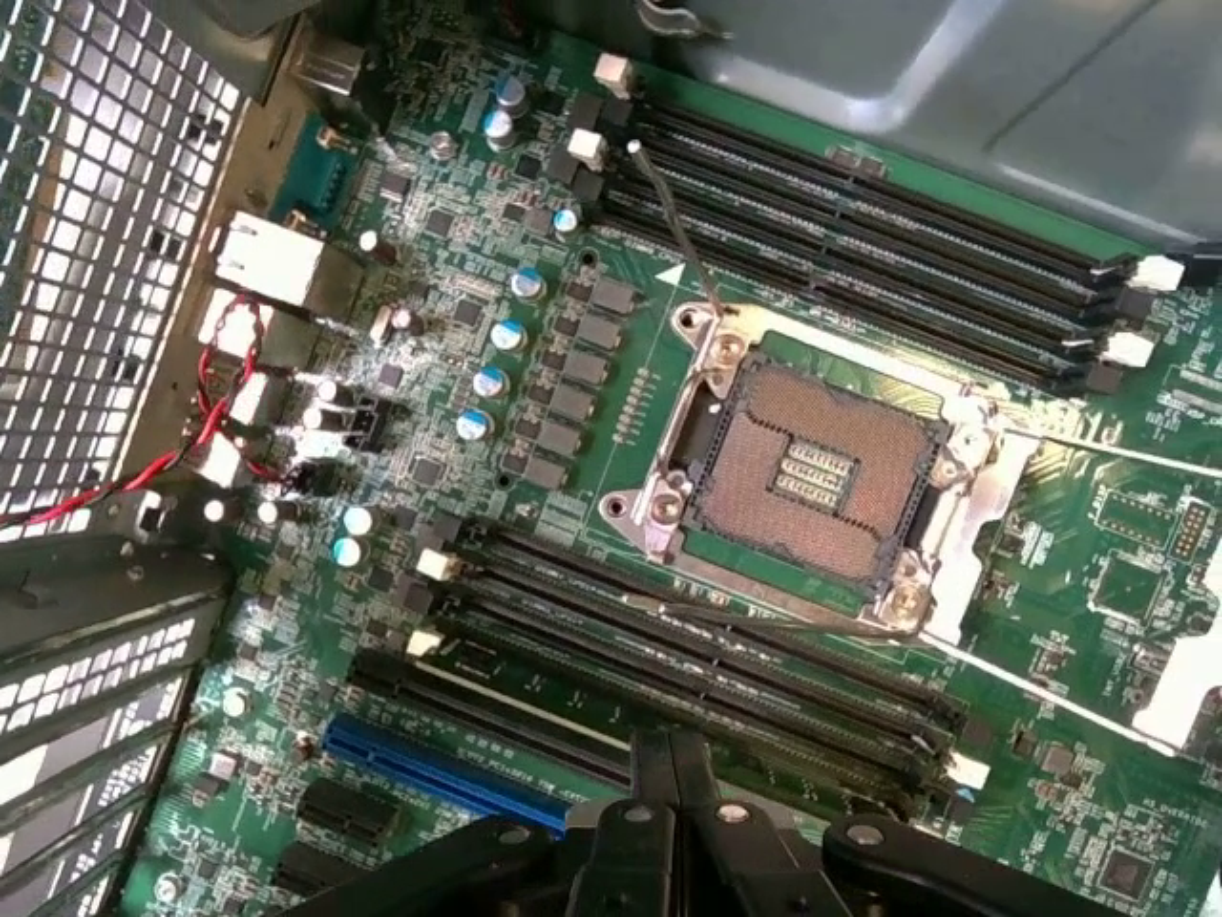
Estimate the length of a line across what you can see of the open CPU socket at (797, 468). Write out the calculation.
Physical span ≈ 8.6 cm
Edge pixels: (669, 420), (976, 537)
Apparent span = √((976 - 669)² + (537 - 420)²) = 329 px
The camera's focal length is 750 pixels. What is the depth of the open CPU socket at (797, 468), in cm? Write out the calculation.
Depth = focal length · physical span / apparent span = 750 · 8.6 / 329 = 19.6 cm
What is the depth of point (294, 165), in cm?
20.2
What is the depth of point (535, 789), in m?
0.215
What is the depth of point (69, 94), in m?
0.133
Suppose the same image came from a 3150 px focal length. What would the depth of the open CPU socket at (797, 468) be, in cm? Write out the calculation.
Depth = focal length · physical span / apparent span = 3150 · 8.6 / 329 = 82.3 cm
